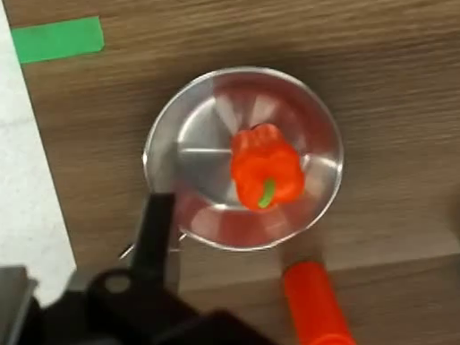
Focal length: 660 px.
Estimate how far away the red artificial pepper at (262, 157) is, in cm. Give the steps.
True size: about 5.5 cm
Edge pixels: (253, 128), (277, 203)
Size in the image = sqrt((277 - 253)^2 + (203 - 128)^2) = 79 px
Depth = focal length * true size / size in the image = 660 * 5.5 / 79 = 45.9 cm
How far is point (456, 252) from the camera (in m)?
0.507
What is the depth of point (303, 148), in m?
0.466
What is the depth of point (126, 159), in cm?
47.3
